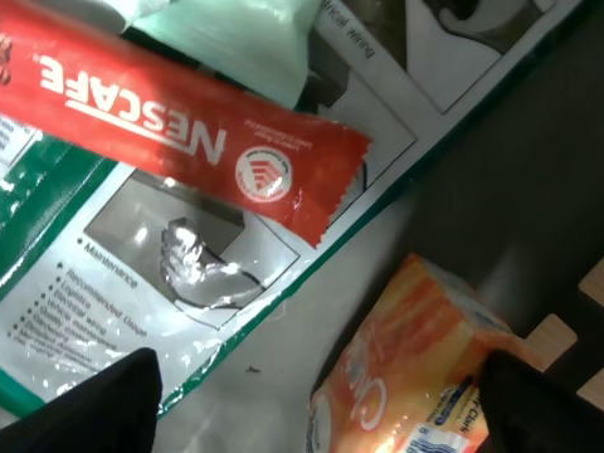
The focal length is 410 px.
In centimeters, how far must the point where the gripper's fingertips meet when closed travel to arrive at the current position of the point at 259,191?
4.9

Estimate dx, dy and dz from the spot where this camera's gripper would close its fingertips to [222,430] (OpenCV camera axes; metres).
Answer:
(-0.035, 0.050, 0.072)

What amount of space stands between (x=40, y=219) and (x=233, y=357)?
0.079 meters

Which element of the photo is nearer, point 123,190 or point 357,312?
point 123,190

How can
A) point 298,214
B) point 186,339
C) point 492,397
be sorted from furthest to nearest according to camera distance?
1. point 186,339
2. point 298,214
3. point 492,397

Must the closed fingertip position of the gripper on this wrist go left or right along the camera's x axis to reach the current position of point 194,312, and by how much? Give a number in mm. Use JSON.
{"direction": "left", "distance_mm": 38}

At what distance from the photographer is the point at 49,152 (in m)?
0.117

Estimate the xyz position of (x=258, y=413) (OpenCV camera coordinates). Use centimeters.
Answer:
(-1.7, 7.5, 16.4)

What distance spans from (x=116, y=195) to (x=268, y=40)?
0.205 feet

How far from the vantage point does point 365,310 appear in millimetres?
145

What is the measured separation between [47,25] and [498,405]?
133 mm

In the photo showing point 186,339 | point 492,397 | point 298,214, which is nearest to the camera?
point 492,397

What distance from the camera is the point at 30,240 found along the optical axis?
0.127 m

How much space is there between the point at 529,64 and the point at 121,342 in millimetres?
155

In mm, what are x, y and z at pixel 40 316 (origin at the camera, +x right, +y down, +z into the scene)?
(-85, 29, 135)

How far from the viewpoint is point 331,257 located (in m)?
0.137

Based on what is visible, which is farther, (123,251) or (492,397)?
(123,251)

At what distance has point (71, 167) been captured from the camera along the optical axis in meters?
0.119

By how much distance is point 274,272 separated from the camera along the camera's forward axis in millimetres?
134

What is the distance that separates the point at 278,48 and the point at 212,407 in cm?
13.4

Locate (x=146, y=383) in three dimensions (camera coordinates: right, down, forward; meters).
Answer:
(-0.036, 0.036, 0.096)

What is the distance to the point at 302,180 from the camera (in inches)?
4.42

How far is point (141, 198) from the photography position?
12.2 centimetres

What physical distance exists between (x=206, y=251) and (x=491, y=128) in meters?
0.095

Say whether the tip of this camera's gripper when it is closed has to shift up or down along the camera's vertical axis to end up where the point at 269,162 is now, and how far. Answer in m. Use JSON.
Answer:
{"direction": "up", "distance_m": 0.051}

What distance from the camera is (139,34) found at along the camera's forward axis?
105 millimetres

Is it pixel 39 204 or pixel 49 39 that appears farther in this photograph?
pixel 39 204
